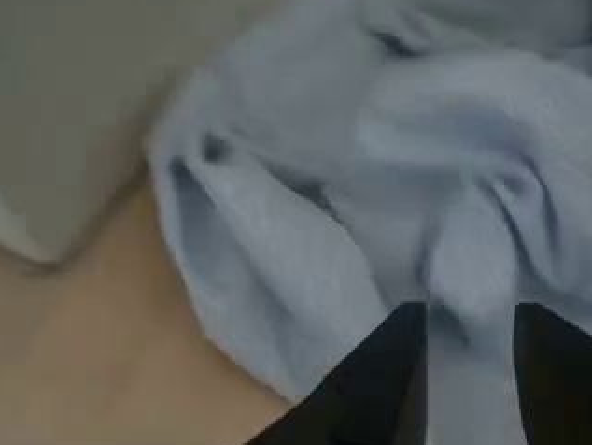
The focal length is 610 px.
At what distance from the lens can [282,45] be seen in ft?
0.97

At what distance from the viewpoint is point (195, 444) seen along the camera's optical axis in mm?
231

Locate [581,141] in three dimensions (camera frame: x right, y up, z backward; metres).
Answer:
(0.114, 0.033, -0.226)

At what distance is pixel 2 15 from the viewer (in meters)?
0.20

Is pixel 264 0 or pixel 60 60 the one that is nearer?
pixel 60 60

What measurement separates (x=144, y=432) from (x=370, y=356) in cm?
17.5

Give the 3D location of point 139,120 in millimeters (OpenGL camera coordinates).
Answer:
(-64, 43, -274)

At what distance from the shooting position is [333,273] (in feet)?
0.75

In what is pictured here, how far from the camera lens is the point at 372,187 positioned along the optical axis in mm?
240

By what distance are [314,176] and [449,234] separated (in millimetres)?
62

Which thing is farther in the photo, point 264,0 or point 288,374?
point 264,0

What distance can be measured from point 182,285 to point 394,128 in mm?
111

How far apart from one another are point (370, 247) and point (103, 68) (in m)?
0.12

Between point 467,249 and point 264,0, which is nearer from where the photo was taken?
point 467,249

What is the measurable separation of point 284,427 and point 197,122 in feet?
0.69

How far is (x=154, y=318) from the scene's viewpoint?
0.854ft

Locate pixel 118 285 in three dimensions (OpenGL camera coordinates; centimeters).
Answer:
(-7.1, -2.6, -27.0)

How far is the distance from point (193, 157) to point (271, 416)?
10.4cm

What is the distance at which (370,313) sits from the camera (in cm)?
22.2

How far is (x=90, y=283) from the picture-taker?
0.27 m

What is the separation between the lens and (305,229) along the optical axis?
0.771ft
